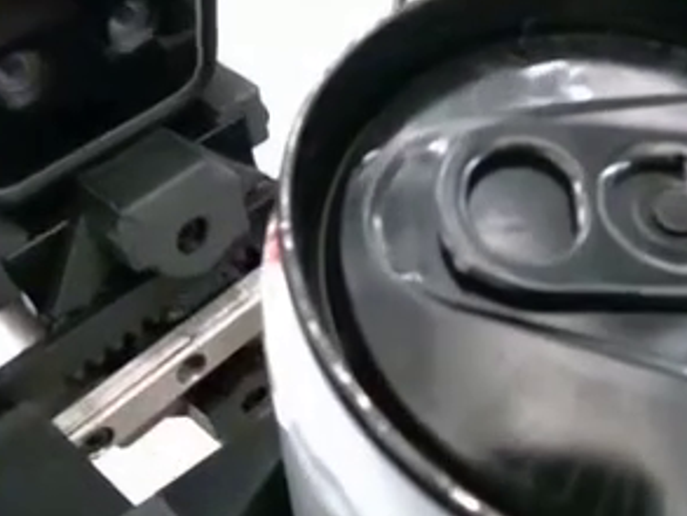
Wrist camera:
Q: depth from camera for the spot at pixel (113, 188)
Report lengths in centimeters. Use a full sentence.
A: The z-distance from the camera to the spot at pixel (113, 188) is 13 centimeters.
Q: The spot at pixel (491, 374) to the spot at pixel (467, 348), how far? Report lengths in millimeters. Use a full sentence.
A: Between the spot at pixel (491, 374) and the spot at pixel (467, 348), the distance is 3 millimeters.
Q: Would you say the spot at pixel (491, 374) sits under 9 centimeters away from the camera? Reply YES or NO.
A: YES
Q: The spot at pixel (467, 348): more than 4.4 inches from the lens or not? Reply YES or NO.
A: NO
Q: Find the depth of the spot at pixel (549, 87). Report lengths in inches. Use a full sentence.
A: The z-distance from the camera to the spot at pixel (549, 87) is 3 inches.
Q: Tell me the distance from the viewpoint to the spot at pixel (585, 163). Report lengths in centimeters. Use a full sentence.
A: The distance from the camera to the spot at pixel (585, 163) is 7 centimeters.
